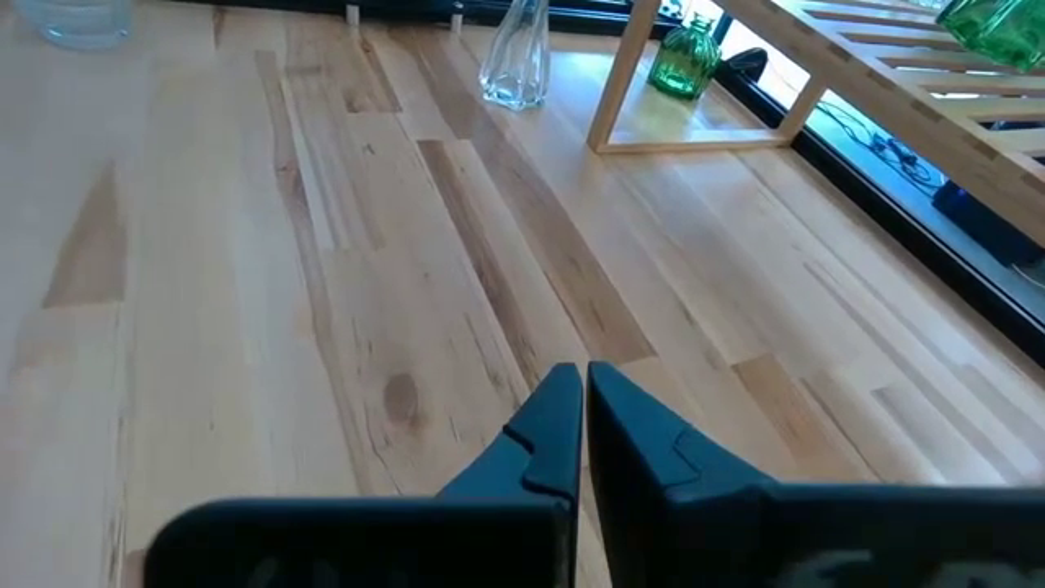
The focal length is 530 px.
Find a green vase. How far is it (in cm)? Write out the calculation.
Pixel: (691, 54)
Opposite edges: (662, 46), (715, 66)
Span in the image = √((715 − 662)² + (66 − 46)²) = 57 px
True span ≈ 6.3 cm
Depth = focal length × true span ÷ span in the image = 530 × 6.3 ÷ 57 = 58.6 cm
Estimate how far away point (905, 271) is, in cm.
45.6
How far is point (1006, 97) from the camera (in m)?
0.272
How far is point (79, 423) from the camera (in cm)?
21.6
